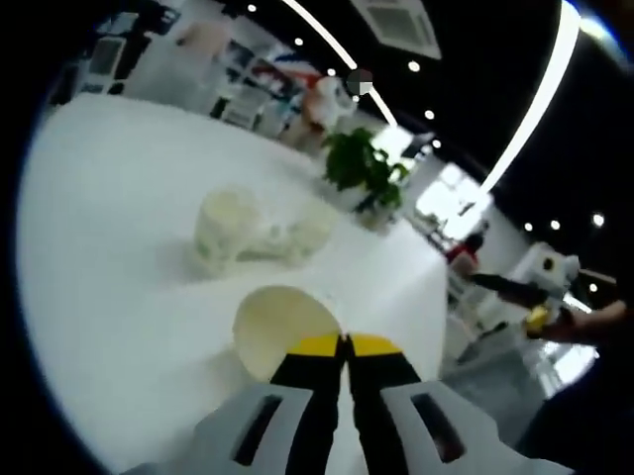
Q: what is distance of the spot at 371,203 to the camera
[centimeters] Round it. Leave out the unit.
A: 82
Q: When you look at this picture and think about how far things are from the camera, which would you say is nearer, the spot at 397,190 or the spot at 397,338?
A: spot at 397,338
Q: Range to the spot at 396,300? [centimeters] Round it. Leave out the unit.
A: 48
